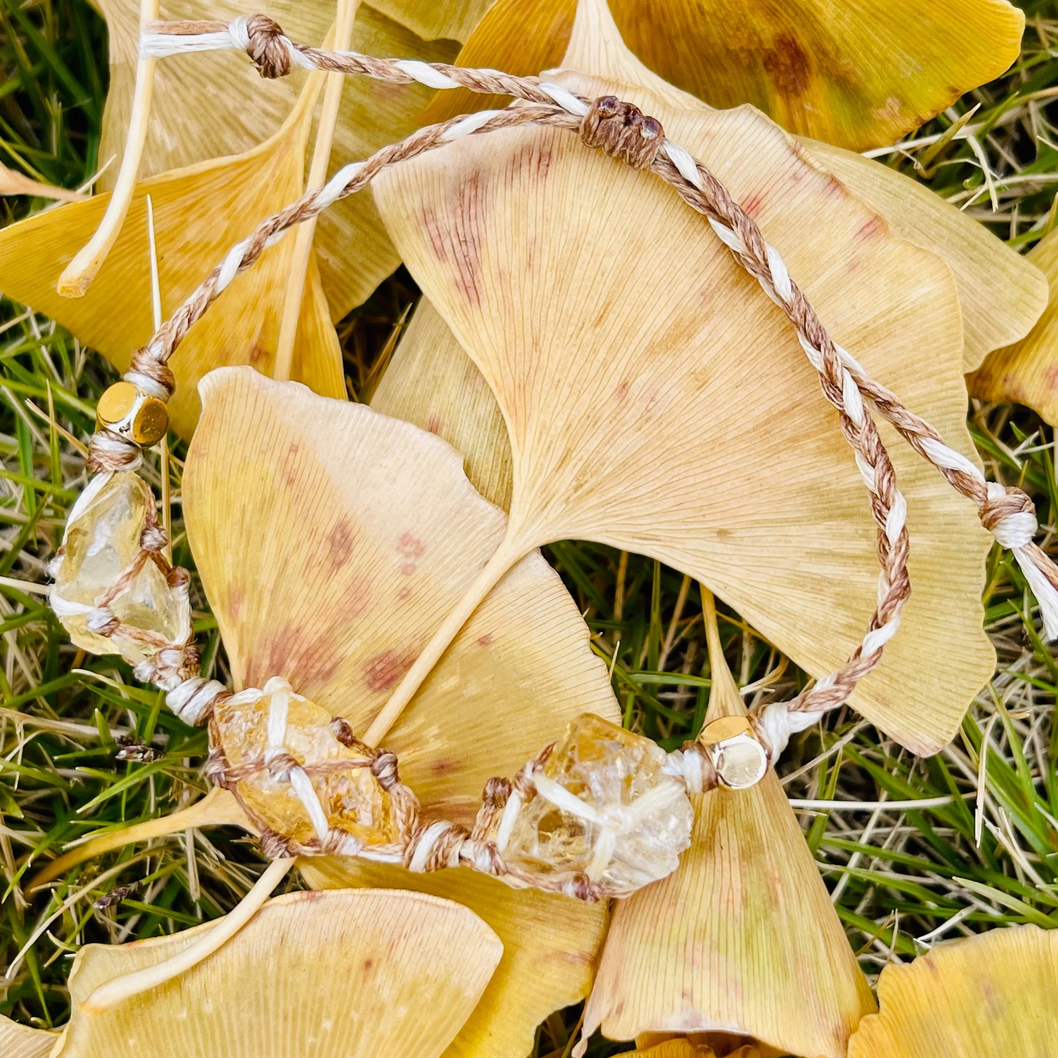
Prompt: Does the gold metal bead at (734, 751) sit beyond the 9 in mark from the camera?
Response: No.

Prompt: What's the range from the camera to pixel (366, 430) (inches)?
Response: The camera is 5.5 in from pixel (366, 430).

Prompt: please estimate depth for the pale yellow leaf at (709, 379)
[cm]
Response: 13.6 cm, roughly.

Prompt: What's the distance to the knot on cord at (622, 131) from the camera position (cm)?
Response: Maybe 13.1 cm.

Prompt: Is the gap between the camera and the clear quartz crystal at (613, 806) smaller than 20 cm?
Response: Yes.

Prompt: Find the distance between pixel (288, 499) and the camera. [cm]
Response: Looks like 14.0 cm.

